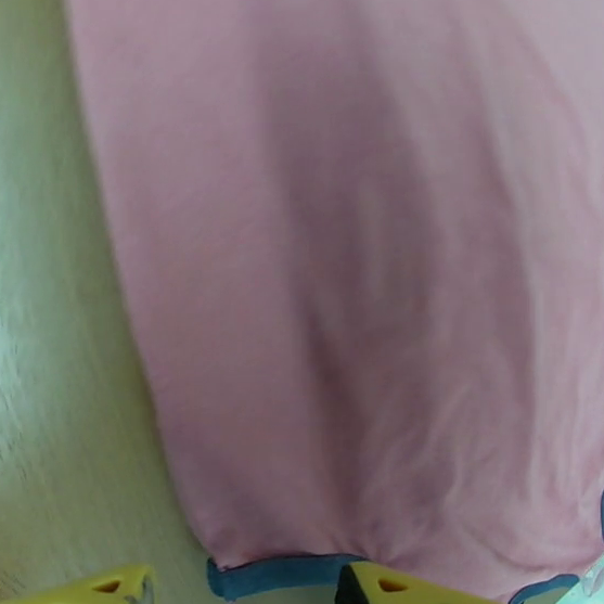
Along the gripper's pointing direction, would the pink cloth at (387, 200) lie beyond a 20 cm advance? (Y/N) N
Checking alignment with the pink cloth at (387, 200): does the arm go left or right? Going by the photo, right.
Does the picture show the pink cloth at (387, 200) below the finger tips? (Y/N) N.
